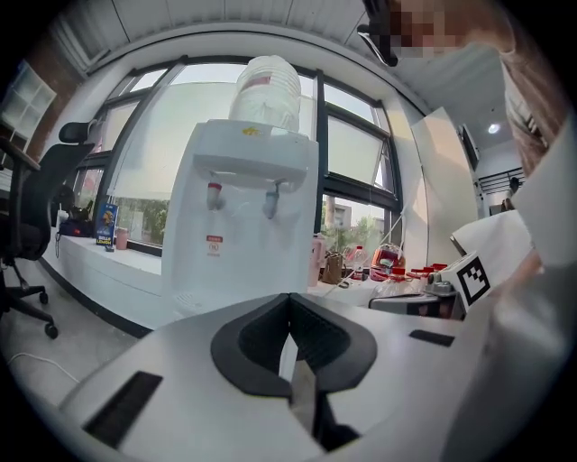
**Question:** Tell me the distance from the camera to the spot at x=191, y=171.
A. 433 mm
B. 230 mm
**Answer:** B

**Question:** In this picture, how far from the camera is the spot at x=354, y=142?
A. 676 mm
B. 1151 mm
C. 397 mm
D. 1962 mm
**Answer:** B

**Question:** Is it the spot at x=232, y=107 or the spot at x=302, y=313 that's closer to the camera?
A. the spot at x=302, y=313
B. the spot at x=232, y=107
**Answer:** A

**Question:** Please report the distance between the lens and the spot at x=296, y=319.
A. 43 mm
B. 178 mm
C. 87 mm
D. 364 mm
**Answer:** C

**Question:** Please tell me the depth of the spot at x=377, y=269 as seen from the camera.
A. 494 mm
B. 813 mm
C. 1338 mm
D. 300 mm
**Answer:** B

